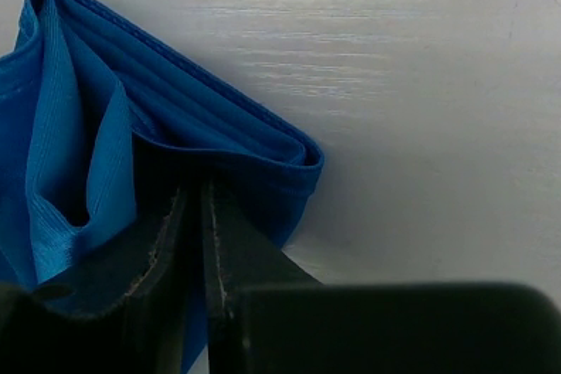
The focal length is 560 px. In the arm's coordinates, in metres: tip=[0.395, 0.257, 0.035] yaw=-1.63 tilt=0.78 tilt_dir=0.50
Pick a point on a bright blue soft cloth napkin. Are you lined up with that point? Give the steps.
Bright blue soft cloth napkin: pixel (67, 131)
Going straight down, the gripper lands at: (197, 185)
Offset right in the picture ≈ -0.020 m
Offset up in the picture ≈ 0.019 m
Picture right, in the arm's axes = (cos(yaw), sin(yaw)) = (cos(-1.63), sin(-1.63)) = (-0.059, -0.998)
Picture up, in the arm's axes = (-sin(yaw), cos(yaw)) = (0.998, -0.059)
Move = offset right × picture right + offset up × picture up = -0.020 × (-0.059, -0.998) + 0.019 × (0.998, -0.059) = (0.020, 0.019) m
Target = tip + move = (0.395, 0.257) + (0.020, 0.019) = (0.415, 0.276) m
Length of the move = √(0.020² + 0.019²) = 0.028 m
Lined up (within 0.02 m)? 0.028 ≥ 0.02, so no
